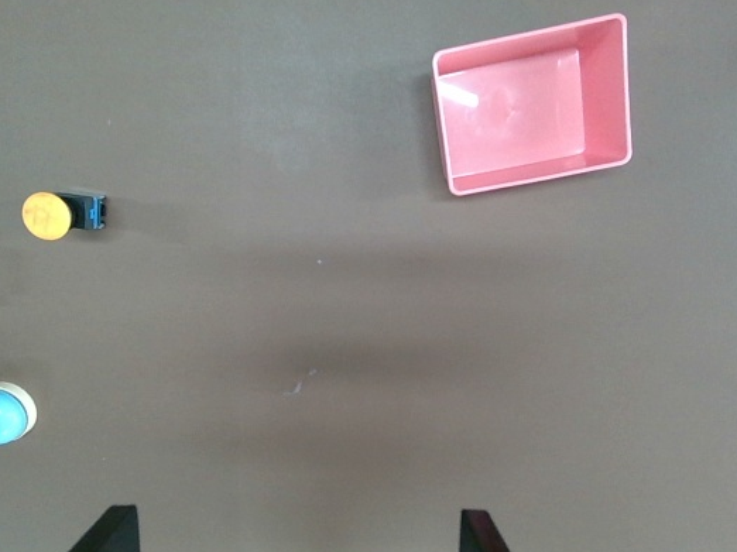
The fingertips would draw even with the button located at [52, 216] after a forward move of 30.1 centimeters.
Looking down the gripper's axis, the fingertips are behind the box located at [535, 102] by 34.3 centimeters.
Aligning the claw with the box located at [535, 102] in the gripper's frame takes 18.6 centimeters to the right and 21.8 centimeters up.
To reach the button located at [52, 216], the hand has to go left.
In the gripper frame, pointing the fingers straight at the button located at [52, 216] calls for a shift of 22.4 centimeters to the left and 11.5 centimeters up.
